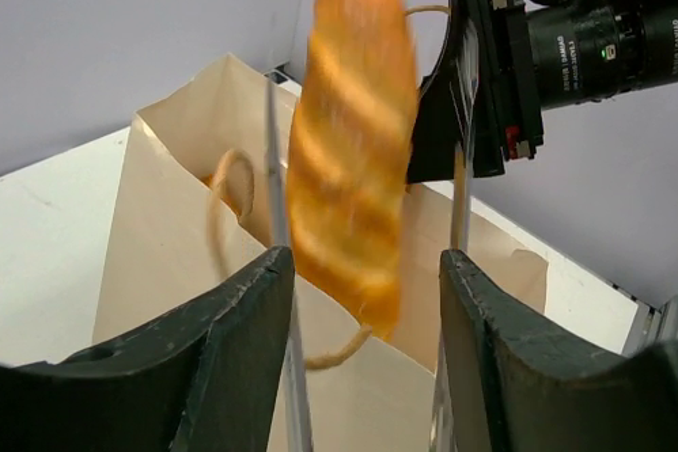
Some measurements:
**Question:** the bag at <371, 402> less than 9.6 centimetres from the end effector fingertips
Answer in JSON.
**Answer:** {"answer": false}

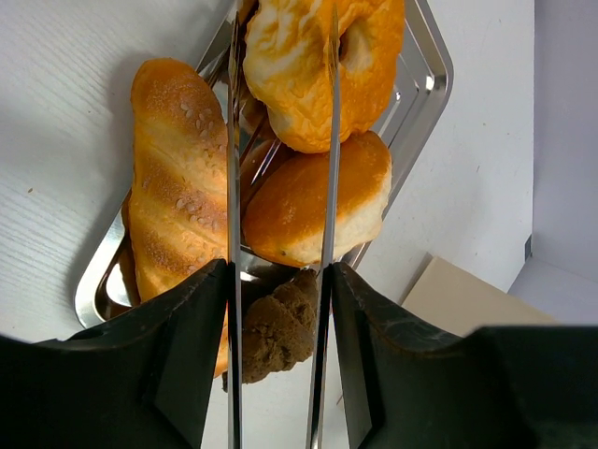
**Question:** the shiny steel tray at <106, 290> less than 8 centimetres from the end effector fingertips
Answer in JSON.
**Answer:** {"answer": false}

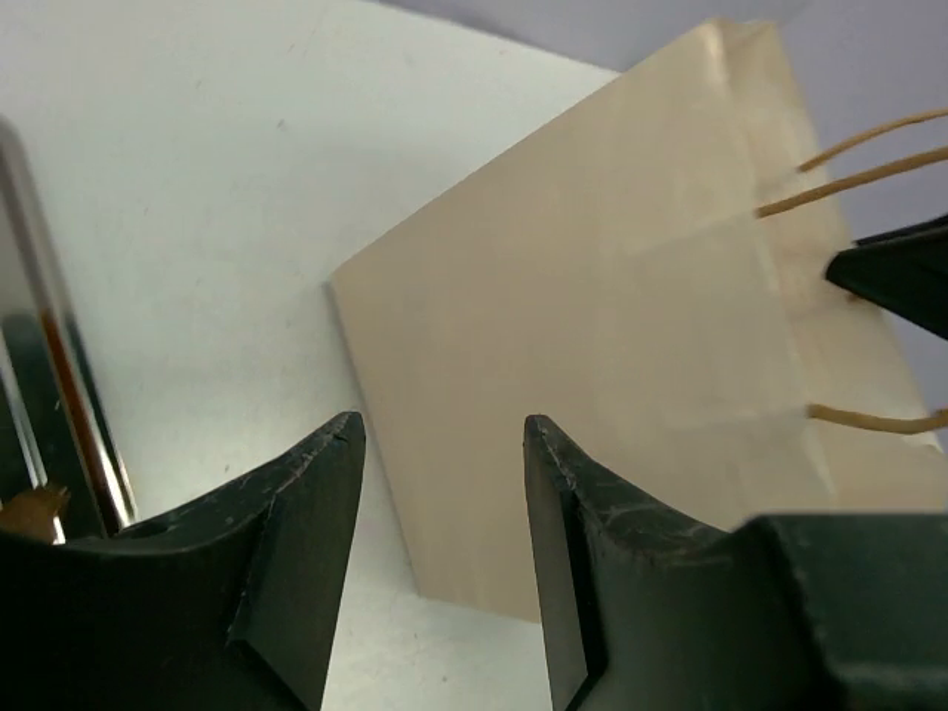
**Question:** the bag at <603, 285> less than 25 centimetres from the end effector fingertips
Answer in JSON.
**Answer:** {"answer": true}

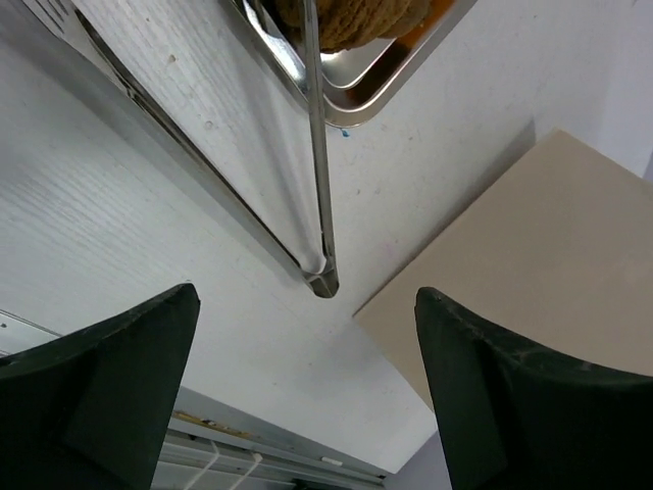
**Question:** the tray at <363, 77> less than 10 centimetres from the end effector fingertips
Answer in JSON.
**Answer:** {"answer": false}

